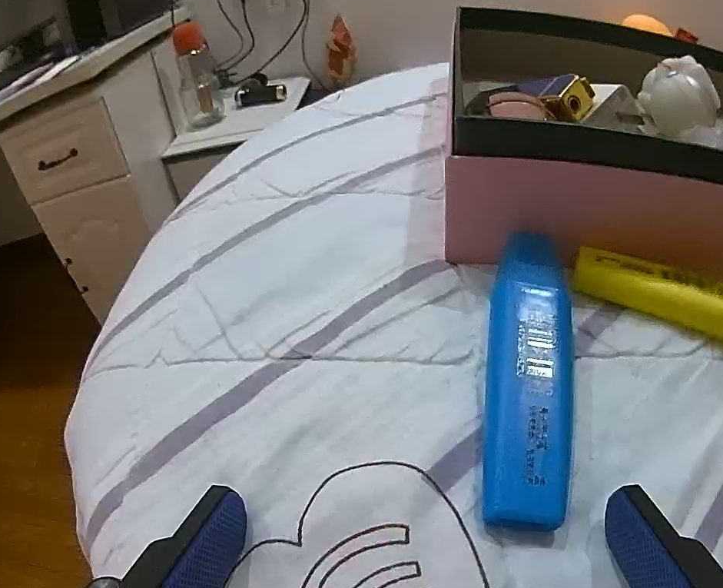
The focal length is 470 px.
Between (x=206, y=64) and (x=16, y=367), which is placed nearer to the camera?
(x=206, y=64)

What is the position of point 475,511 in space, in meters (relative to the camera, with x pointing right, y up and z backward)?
(0.027, -0.052, -0.103)

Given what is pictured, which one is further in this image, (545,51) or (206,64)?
(206,64)

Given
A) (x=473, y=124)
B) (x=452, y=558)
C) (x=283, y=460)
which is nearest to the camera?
(x=452, y=558)

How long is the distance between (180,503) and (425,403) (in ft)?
0.243

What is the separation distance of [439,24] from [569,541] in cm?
128.1

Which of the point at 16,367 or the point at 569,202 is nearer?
the point at 569,202

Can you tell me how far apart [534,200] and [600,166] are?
0.086 ft

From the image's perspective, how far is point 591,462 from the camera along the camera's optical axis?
0.356ft

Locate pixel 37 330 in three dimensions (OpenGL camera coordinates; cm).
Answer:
(-106.1, -7.5, -127.6)

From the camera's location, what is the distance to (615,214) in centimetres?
15.0

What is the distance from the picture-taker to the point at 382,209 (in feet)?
0.660

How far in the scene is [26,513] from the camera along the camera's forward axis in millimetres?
826

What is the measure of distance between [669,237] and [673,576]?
0.423 ft

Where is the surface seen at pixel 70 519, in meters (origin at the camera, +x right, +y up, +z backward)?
(-0.666, -0.461, -0.817)

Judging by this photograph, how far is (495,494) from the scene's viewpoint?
0.099 m

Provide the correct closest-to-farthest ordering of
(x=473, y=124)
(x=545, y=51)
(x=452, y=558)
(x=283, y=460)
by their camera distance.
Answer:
(x=452, y=558), (x=283, y=460), (x=473, y=124), (x=545, y=51)

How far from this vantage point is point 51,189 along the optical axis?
2.762 feet

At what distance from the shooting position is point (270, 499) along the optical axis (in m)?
0.111

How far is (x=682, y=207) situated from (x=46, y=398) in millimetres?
1387

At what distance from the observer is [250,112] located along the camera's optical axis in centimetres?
105.1

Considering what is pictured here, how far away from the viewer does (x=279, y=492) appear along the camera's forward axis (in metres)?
0.113

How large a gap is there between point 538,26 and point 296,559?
1.175ft
